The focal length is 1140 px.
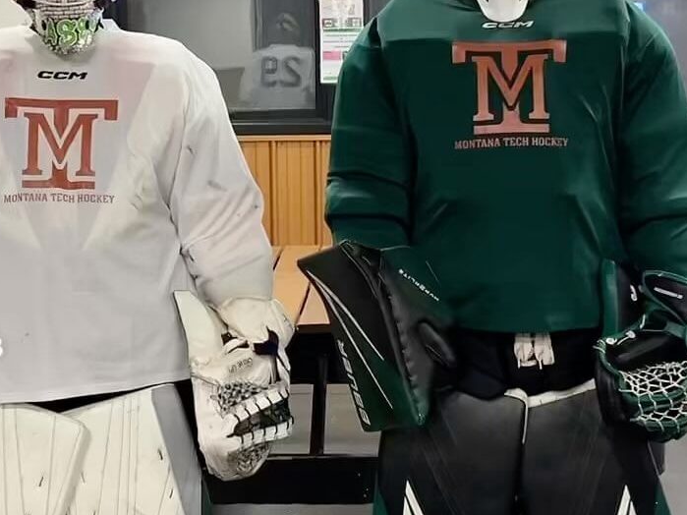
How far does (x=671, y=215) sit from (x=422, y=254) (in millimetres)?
369

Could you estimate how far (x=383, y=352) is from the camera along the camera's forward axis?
5.63ft

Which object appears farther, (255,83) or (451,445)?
(255,83)

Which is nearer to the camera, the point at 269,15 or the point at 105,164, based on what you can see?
the point at 105,164

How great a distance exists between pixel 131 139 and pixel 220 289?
259mm

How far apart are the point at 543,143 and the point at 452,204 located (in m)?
0.16

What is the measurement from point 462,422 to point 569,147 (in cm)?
43

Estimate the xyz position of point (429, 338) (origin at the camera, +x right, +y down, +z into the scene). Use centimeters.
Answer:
(13, 12, 170)

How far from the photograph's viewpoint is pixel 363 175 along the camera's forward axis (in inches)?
68.7

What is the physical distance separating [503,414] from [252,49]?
365 cm

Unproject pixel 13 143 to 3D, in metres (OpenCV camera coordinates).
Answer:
(-0.49, -0.17, 1.68)

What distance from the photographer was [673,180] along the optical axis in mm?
1694

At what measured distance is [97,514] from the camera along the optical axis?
1.64 metres

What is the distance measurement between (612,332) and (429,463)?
0.33 m

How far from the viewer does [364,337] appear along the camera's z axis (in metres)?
1.73

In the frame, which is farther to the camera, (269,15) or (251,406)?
(269,15)

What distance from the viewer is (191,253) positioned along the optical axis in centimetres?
171

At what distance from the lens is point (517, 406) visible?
1.70 meters

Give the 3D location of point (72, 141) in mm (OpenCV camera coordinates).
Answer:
(-400, -172, 1680)

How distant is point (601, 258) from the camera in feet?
5.66

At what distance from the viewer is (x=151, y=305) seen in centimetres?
170
